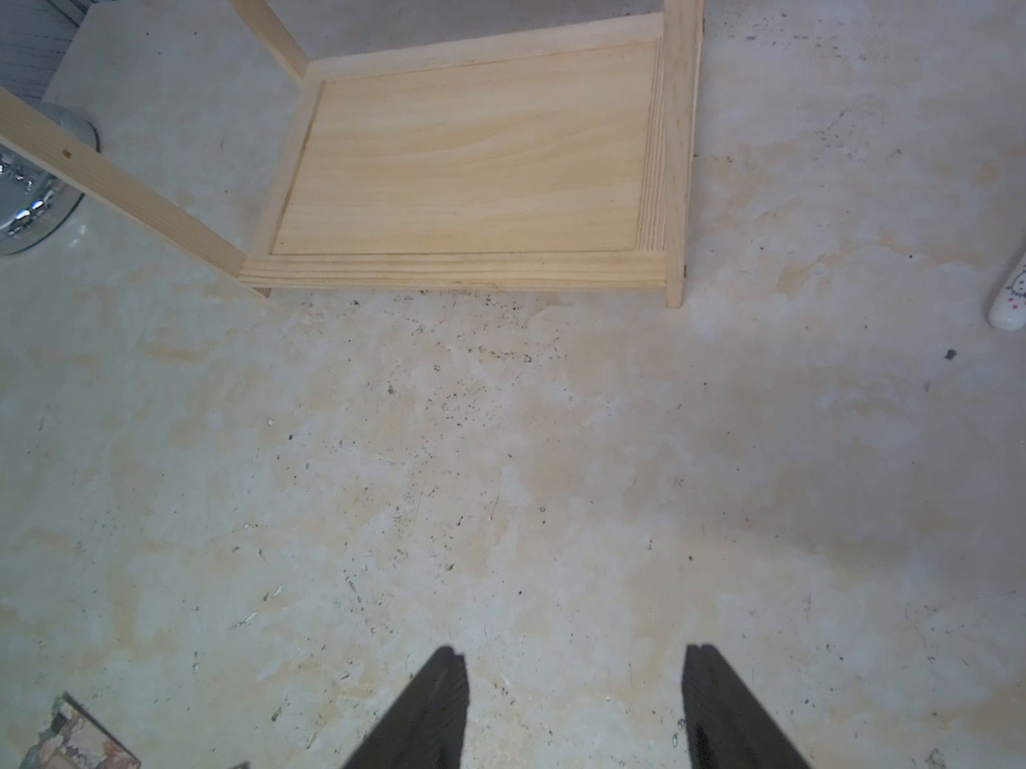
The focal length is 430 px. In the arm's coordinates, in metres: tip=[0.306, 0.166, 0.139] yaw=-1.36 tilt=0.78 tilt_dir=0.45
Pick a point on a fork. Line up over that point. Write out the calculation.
Fork: pixel (1015, 305)
Where the gripper would land: (635, 594)
Error right in the picture: about 0.181 m
Error up in the picture: about 0.125 m
Picture right, in the arm's axes = (cos(yaw), sin(yaw)) = (cos(-1.36), sin(-1.36)) = (0.209, -0.978)
Picture up, in the arm's axes = (-sin(yaw), cos(yaw)) = (0.978, 0.209)
Move = error right * picture right + error up * picture up = 0.181 * (0.209, -0.978) + 0.125 * (0.978, 0.209) = (0.160, -0.151) m
Target = tip + move = (0.306, 0.166) + (0.160, -0.151) = (0.466, 0.015) m
Distance to move = sqrt(0.160^2 + (-0.151)^2) = 0.220 m
Lined up already (within 0.02 m)? 0.220 >= 0.02, so no
